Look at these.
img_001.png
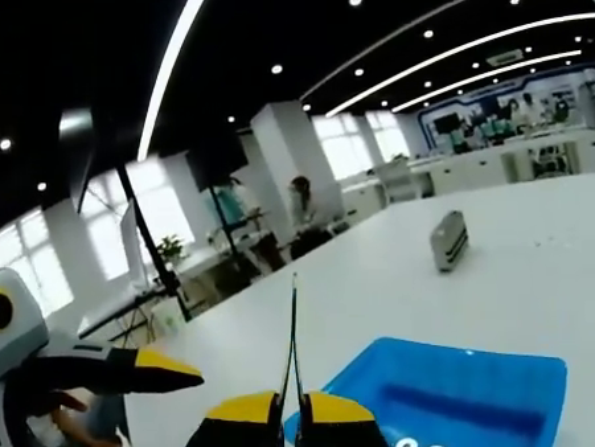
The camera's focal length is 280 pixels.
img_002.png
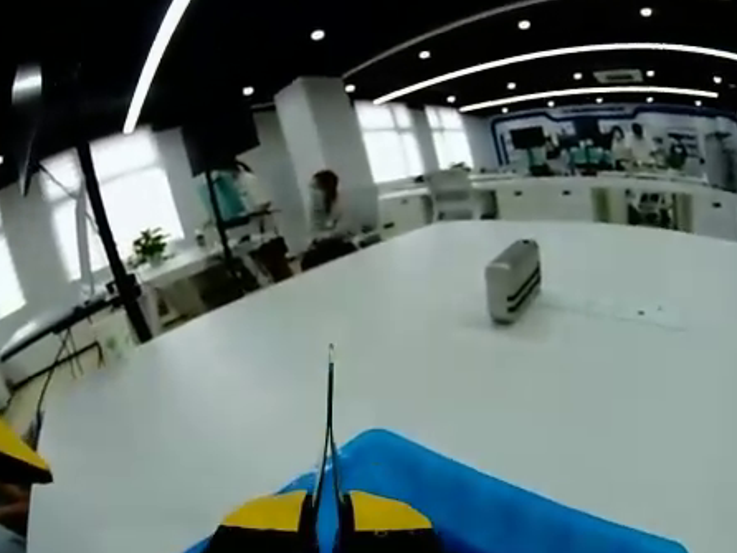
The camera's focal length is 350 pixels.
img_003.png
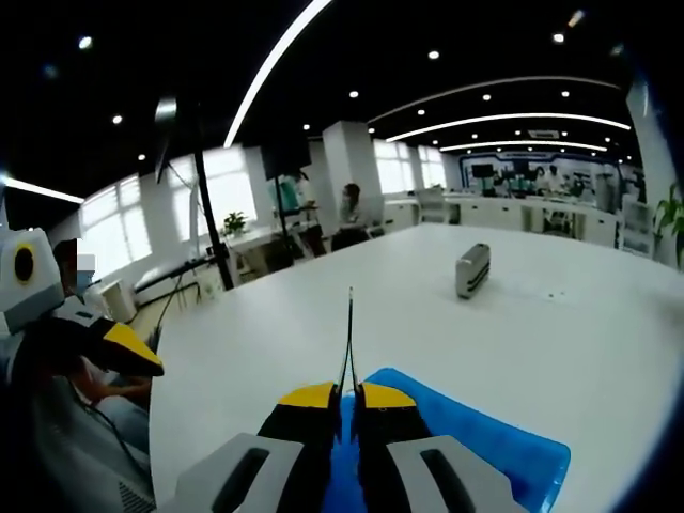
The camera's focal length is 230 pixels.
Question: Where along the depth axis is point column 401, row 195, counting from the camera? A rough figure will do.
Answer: 5.3 m

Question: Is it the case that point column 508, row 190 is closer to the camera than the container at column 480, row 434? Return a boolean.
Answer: False

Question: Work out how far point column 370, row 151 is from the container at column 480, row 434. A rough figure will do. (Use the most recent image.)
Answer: 4.6 m

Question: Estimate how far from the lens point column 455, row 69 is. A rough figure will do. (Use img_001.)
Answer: 4.5 m

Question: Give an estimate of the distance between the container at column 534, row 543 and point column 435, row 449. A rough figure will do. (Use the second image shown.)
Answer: 0.1 m

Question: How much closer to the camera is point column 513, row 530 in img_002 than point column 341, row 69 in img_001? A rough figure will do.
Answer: 3.7 m

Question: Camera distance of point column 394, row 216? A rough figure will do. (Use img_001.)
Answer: 1.0 m

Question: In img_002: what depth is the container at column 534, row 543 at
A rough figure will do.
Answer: 0.1 m

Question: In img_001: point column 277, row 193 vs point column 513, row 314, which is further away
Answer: Point column 277, row 193

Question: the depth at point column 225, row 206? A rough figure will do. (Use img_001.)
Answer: 1.9 m

